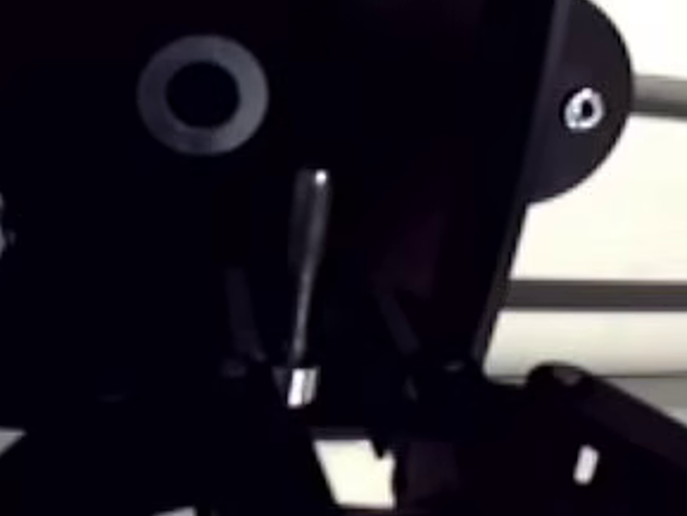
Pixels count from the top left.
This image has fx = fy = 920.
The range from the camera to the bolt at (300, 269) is 7 inches.
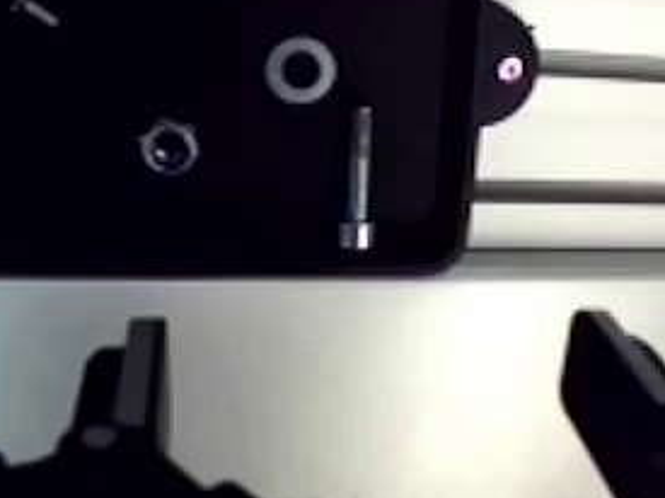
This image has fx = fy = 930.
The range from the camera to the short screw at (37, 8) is 11 inches.
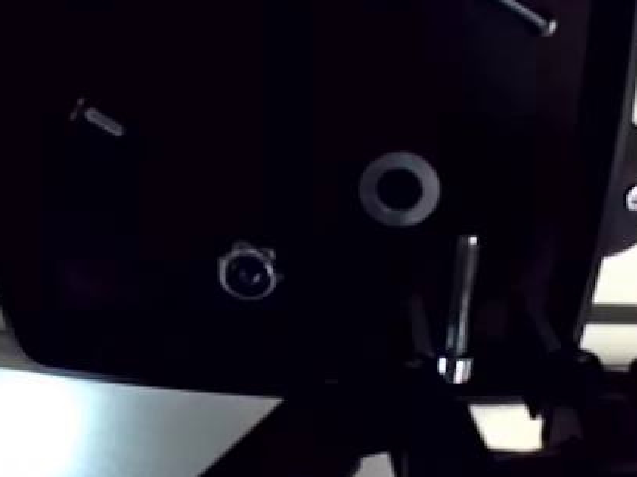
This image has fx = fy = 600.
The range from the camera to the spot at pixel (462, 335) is 7 inches.
